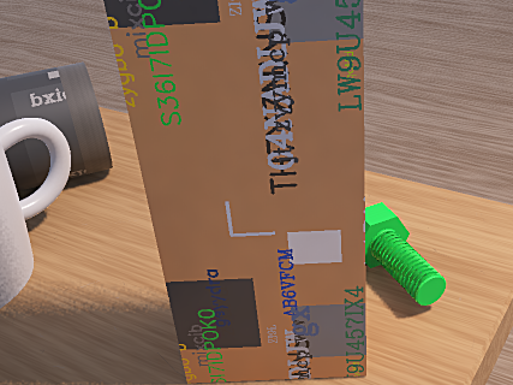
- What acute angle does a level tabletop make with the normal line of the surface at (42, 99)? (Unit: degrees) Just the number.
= 53
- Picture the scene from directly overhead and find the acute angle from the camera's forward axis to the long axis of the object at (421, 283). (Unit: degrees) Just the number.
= 19
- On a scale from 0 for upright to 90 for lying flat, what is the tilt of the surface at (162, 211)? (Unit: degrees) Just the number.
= 0
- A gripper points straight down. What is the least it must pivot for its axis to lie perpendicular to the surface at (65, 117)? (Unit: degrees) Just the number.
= 60
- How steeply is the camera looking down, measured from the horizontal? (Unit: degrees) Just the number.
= 33
